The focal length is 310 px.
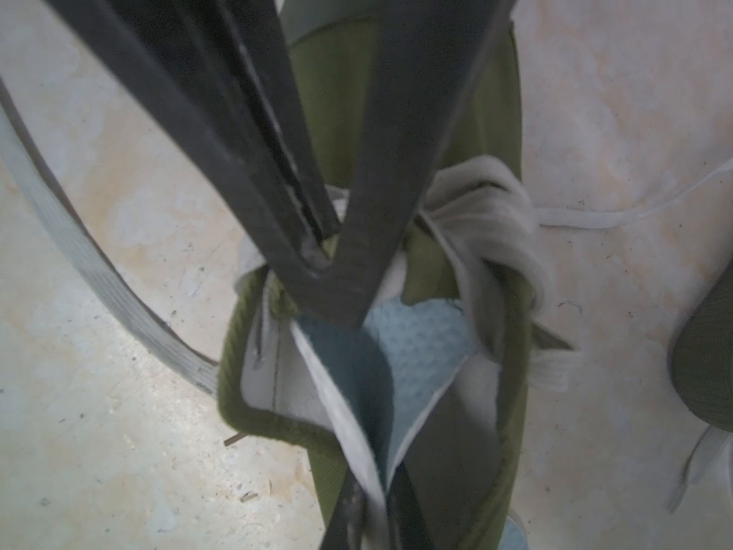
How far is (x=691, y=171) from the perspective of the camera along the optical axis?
0.202 metres

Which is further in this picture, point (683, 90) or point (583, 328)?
point (683, 90)

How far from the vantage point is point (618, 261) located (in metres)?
0.191

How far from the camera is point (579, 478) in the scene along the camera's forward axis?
177 millimetres

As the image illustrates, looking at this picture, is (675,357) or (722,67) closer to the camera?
(675,357)

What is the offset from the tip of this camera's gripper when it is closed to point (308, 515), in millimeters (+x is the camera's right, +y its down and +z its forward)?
(-34, 63, 65)

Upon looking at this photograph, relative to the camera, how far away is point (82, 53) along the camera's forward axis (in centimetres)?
16.2

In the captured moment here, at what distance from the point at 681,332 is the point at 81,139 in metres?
0.359

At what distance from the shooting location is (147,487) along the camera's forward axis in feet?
0.494

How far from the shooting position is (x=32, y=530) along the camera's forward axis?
0.472ft

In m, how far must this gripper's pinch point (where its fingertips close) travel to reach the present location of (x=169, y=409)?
0.119

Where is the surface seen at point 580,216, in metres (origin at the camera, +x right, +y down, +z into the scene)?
(0.134, -0.034, 0.190)

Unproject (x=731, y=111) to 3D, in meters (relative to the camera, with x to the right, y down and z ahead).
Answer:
(0.253, -0.106, 0.210)

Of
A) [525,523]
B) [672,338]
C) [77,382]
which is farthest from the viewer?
[672,338]

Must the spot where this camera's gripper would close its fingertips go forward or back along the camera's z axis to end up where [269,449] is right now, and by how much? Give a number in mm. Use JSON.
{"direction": "forward", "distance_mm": 65}

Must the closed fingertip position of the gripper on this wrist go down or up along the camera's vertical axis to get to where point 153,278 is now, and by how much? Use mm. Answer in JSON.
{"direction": "up", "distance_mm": 53}

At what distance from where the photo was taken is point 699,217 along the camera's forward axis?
201 millimetres

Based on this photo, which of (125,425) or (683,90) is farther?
(683,90)

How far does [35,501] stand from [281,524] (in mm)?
114

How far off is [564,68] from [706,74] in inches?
4.28

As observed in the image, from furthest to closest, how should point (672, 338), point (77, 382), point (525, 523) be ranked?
point (672, 338) → point (525, 523) → point (77, 382)

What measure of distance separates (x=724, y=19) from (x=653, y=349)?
0.726 feet

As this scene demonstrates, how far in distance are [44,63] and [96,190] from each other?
6.2 centimetres

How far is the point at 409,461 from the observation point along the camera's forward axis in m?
0.086

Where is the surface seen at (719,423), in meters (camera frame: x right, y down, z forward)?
(0.208, 0.081, 0.170)

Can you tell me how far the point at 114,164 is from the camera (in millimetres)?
160

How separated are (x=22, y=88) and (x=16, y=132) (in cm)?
2.0
